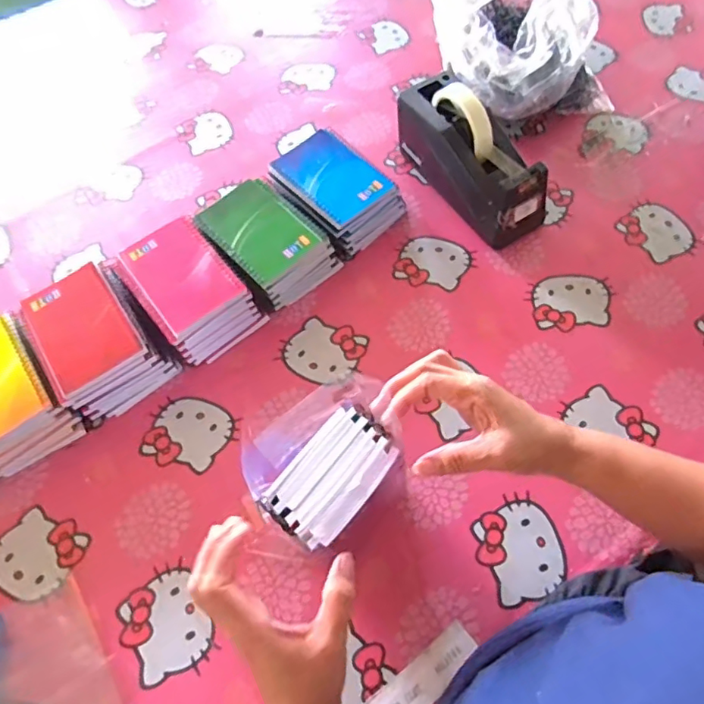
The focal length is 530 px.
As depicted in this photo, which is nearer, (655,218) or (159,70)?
(655,218)

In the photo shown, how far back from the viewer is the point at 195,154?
73.1 cm

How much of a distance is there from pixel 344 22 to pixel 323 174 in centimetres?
40.5

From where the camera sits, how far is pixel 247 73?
793mm

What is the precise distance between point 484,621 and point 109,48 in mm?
1028

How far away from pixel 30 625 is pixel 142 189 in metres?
0.497

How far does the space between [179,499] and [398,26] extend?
29.57 inches

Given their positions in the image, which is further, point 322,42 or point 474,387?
point 322,42

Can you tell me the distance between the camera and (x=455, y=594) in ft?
1.468

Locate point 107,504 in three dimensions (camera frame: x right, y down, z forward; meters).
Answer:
(-0.228, 0.143, 0.522)

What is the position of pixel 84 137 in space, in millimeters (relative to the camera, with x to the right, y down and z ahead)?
(-374, -303, 769)

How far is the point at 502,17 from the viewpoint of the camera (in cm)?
65.9

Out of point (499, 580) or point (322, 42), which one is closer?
point (499, 580)

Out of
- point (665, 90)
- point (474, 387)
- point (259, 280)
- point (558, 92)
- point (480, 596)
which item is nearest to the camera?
point (474, 387)

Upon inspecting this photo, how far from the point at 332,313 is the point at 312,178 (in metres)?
0.157

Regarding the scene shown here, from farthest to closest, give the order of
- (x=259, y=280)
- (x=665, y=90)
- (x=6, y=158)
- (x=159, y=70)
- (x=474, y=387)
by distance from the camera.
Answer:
(x=159, y=70), (x=6, y=158), (x=665, y=90), (x=259, y=280), (x=474, y=387)

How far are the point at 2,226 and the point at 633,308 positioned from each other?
76.6cm

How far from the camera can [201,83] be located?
0.794 metres

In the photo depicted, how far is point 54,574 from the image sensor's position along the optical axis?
498mm

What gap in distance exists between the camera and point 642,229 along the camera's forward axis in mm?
588

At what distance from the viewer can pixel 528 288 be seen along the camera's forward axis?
1.874 feet

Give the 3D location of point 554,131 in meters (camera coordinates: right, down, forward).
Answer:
(0.271, -0.295, 0.676)

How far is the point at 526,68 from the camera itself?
55.7 centimetres
